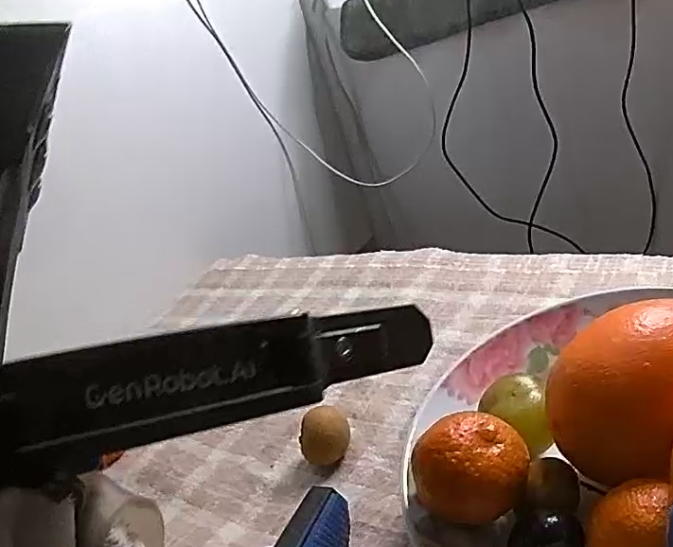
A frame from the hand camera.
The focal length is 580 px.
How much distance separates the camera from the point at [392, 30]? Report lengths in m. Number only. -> 0.624
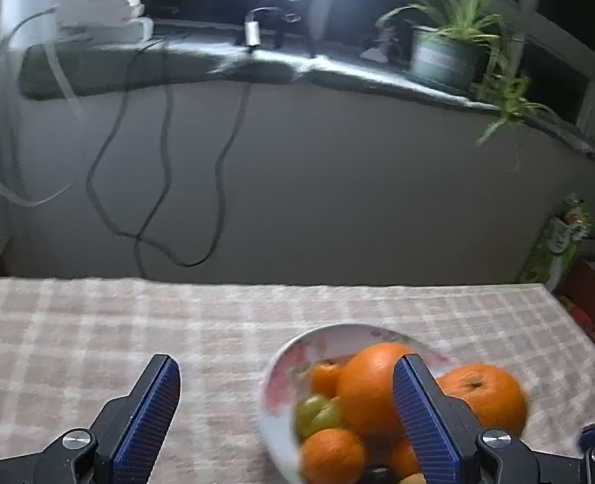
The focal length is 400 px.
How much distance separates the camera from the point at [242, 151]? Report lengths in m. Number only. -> 0.592
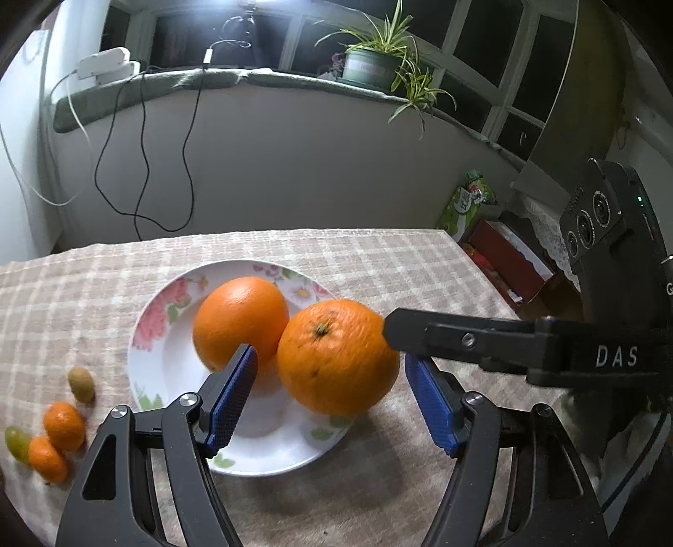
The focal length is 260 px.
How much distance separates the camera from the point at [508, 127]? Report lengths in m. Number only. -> 1.433
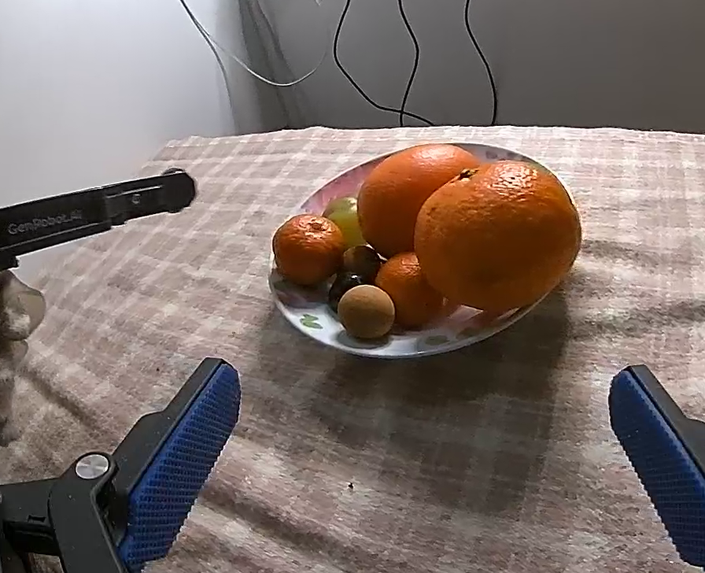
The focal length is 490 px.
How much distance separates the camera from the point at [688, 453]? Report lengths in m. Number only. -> 0.071
